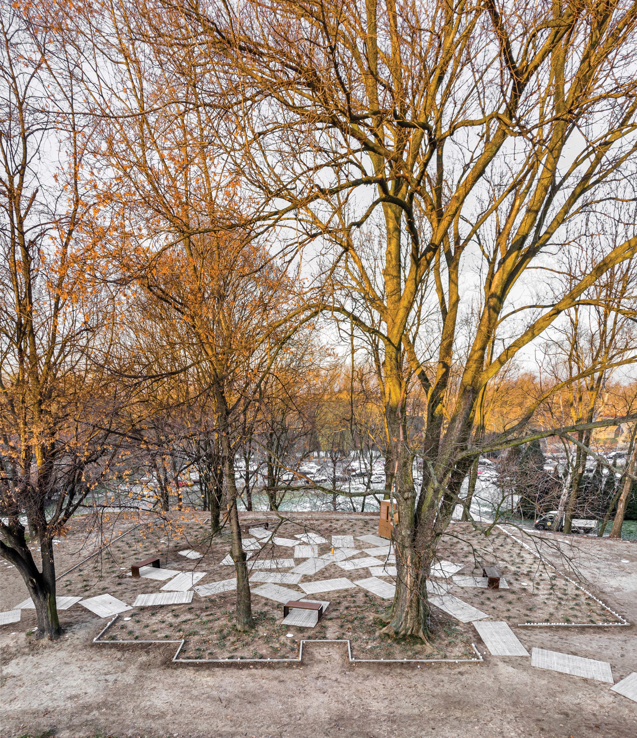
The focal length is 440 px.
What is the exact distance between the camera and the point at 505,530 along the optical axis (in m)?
12.0

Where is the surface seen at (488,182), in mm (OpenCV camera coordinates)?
(2649, -2922, 6941)

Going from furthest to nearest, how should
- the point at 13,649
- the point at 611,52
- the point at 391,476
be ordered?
the point at 391,476 > the point at 13,649 > the point at 611,52

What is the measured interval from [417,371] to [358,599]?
4.44m

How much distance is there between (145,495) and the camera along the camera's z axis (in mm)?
7391

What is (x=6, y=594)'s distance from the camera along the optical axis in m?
8.32

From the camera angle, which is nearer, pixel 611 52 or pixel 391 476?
pixel 611 52

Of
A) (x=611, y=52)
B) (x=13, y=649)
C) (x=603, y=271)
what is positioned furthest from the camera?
(x=13, y=649)

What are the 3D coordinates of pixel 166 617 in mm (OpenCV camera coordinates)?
(-2503, 4104, 7332)

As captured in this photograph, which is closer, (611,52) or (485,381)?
(611,52)

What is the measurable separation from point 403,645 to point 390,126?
704 centimetres

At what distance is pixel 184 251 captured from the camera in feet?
25.9

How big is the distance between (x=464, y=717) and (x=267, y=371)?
4597 mm

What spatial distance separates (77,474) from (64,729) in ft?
9.54

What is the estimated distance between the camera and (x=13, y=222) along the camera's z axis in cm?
614

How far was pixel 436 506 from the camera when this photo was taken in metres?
6.44

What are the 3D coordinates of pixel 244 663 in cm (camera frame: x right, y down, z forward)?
(-101, 406, 612)

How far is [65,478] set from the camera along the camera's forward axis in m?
6.47

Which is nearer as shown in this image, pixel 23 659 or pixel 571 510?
pixel 23 659

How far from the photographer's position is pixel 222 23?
428cm

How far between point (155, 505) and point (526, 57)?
8051 millimetres

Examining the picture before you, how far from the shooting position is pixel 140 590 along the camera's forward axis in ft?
27.3

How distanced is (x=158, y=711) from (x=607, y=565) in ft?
31.3
